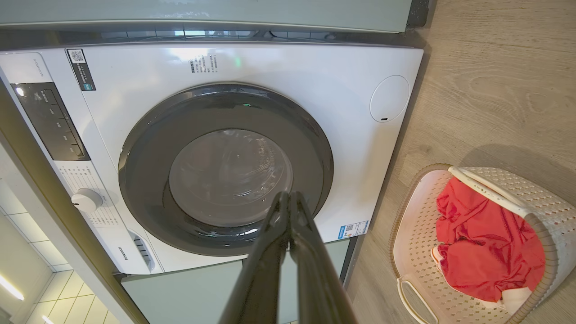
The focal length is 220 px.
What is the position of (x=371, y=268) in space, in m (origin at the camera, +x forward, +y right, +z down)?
(0.855, 0.333, 0.420)

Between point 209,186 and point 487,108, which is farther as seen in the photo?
point 209,186

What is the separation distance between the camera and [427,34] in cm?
52.3

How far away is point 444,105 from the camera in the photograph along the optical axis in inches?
19.80

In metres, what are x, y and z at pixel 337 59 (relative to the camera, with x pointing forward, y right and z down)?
(0.470, 0.108, -0.215)

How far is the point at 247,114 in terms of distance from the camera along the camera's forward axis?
44.4 cm

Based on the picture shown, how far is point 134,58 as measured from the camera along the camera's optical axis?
1.271 ft

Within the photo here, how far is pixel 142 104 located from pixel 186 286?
0.60 meters

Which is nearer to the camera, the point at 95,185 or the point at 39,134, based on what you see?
the point at 39,134

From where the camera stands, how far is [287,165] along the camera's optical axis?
56.8 centimetres

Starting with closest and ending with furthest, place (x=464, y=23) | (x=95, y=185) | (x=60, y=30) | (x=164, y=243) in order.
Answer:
(x=60, y=30), (x=464, y=23), (x=95, y=185), (x=164, y=243)

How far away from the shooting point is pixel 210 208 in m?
0.59

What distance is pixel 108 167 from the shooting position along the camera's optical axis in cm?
46.7

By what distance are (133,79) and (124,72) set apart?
18 millimetres

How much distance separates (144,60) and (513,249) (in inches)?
27.53

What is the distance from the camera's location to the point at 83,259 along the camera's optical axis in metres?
0.53

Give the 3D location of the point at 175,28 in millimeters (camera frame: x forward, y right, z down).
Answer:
(396, -200, -240)

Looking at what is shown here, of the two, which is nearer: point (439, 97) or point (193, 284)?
point (439, 97)

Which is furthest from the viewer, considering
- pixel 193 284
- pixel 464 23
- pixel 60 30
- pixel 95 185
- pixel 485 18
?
pixel 193 284

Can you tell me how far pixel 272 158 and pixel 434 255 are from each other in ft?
1.43

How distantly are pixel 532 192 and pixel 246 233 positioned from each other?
1.972 feet

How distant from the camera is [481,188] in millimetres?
288

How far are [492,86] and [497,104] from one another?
0.04 meters
